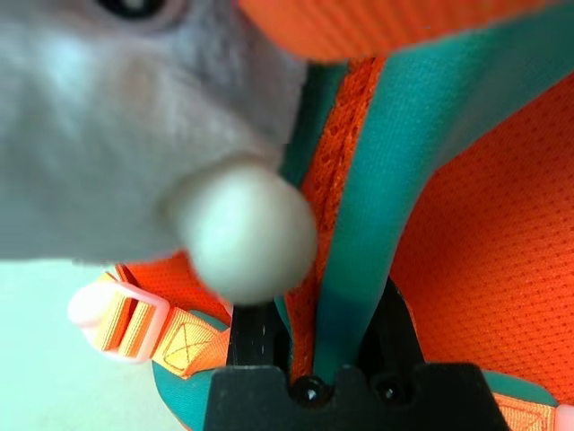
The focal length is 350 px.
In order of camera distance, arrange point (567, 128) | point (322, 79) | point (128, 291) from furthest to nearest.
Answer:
1. point (128, 291)
2. point (567, 128)
3. point (322, 79)

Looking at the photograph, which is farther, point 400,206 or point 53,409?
point 53,409

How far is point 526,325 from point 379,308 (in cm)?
6.2

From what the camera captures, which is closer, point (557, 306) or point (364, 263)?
point (364, 263)

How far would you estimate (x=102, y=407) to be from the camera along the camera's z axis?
18.2cm

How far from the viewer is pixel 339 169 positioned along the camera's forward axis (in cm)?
6.1

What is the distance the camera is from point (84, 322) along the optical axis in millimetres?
135

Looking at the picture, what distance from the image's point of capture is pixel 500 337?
11.5 centimetres

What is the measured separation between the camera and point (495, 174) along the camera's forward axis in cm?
10.6

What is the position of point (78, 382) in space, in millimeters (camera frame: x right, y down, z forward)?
(-110, 90, 189)

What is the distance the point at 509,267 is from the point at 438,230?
24 mm

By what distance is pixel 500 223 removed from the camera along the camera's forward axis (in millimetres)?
107

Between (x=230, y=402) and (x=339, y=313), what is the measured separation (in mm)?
28

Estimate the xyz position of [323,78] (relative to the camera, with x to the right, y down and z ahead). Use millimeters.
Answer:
(7, -22, 58)

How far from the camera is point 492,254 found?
0.360 ft

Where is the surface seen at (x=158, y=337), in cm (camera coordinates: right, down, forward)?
(-4.8, 4.8, 13.7)

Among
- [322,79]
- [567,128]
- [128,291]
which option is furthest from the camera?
[128,291]

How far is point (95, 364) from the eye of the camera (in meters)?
0.19

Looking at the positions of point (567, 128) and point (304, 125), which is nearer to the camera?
point (304, 125)

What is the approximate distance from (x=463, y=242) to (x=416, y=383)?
64 mm

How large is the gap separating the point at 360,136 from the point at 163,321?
113 mm

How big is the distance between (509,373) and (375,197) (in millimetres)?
100

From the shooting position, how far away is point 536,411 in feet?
0.37
